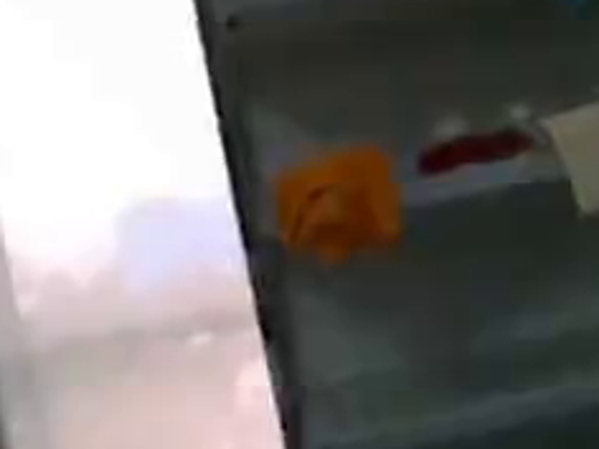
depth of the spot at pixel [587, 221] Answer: I'd estimate 163.8 centimeters.
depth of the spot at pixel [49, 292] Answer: I'd estimate 186.2 centimeters.
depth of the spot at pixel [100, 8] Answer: I'd estimate 184.9 centimeters.
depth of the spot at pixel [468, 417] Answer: I'd estimate 125.4 centimeters.
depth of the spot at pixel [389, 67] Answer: I'd estimate 166.9 centimeters.
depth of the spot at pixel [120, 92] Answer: I'd estimate 184.6 centimeters.
